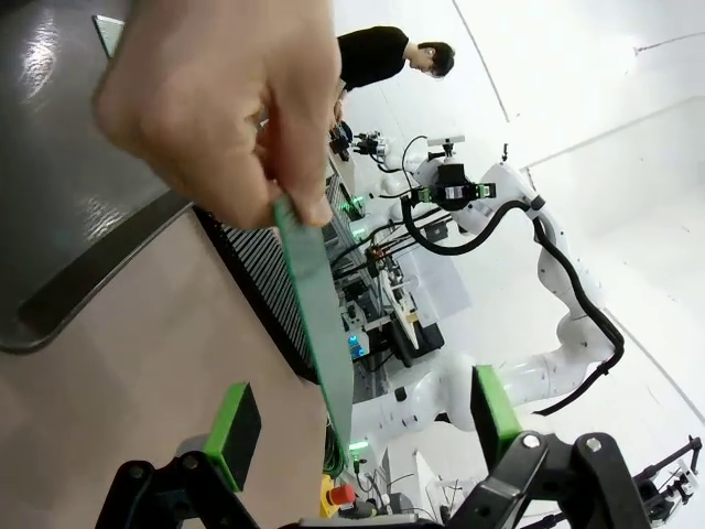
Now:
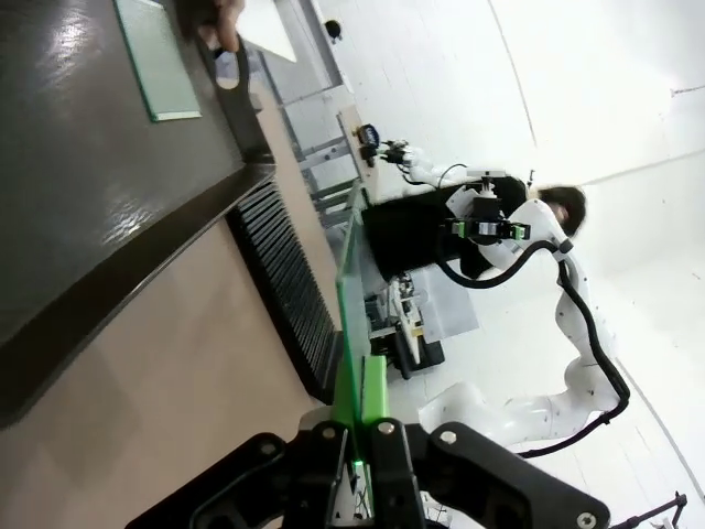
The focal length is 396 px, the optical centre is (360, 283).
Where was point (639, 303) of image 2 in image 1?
[630, 263]
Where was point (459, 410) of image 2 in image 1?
[455, 378]
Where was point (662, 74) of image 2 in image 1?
[623, 33]
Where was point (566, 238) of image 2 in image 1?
[537, 195]
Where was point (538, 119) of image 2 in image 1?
[505, 94]
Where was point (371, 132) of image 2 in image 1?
[343, 128]
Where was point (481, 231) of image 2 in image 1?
[448, 196]
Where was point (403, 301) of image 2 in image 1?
[394, 289]
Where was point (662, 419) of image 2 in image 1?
[669, 373]
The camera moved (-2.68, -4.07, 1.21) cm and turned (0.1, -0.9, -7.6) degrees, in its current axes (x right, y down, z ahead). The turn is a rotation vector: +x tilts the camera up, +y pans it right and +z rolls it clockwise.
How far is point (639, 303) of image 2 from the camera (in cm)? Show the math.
In image 1: (630, 263)
Lens distortion: too large to triangulate
Depth ≈ 382.4 cm
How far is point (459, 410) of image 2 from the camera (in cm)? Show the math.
In image 1: (455, 378)
Lens distortion: too large to triangulate
Depth ≈ 86.1 cm
